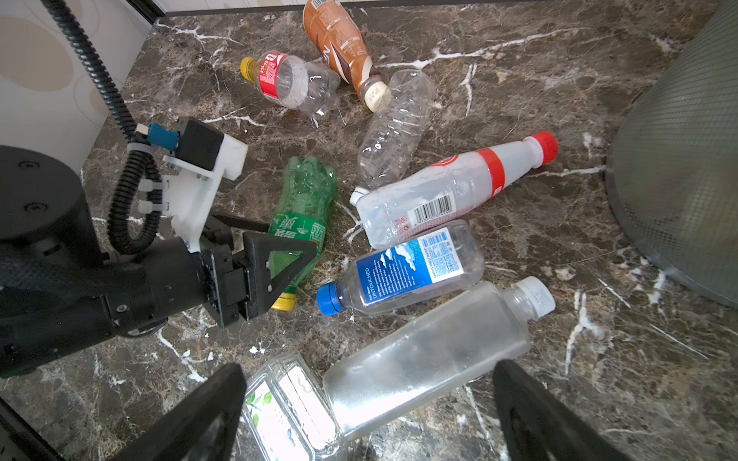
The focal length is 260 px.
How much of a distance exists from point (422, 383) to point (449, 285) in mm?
78

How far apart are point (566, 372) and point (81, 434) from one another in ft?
1.943

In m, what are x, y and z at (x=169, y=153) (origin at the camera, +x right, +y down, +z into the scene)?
(-0.141, -0.050, 0.182)

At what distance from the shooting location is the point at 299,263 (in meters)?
0.251

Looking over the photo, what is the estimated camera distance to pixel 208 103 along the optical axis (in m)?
0.442

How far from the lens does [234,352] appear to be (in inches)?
12.47

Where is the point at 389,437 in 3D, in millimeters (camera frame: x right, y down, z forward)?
(20, 190, 250)

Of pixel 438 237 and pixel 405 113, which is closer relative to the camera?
pixel 438 237

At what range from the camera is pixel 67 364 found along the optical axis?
384 mm

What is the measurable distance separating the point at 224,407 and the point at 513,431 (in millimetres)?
93

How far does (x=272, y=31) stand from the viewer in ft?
1.457

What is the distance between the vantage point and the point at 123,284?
0.167 m

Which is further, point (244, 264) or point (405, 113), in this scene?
point (405, 113)

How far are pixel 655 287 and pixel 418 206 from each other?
216 mm

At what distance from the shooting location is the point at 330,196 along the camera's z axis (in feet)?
0.986

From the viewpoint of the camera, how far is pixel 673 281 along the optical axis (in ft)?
0.729

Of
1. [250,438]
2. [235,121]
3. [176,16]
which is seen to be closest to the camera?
[250,438]

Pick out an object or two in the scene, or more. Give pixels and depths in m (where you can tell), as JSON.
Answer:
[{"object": "red-labelled bottle", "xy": [287, 80], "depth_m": 0.330}, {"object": "blue-labelled bottle", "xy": [408, 267], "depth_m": 0.229}, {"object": "red-capped white bottle", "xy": [451, 191], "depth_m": 0.239}, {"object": "crumpled clear bottle", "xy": [395, 131]}, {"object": "frosted clear bottle", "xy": [431, 355]}, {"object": "brown bottle", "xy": [339, 39], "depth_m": 0.322}]
